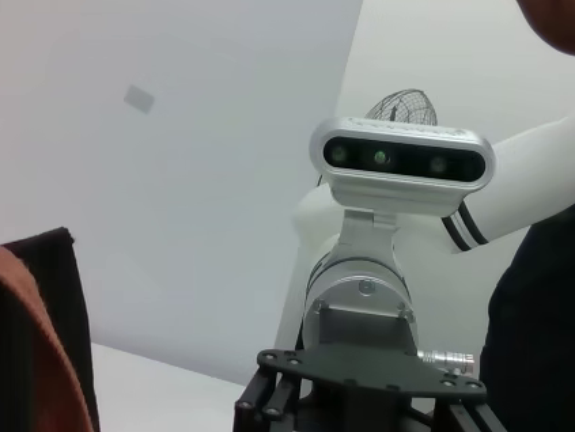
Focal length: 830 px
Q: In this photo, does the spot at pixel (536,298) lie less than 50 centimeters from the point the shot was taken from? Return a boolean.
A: False
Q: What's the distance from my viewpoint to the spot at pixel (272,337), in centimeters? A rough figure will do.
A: About 90 centimeters.
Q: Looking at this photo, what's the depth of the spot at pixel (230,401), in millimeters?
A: Estimated at 826 millimeters.
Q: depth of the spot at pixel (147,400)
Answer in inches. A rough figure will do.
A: The camera is 30 inches from the spot at pixel (147,400).
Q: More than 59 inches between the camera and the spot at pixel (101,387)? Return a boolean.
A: False
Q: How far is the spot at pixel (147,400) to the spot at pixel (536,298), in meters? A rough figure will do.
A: Best guess: 0.48 meters.
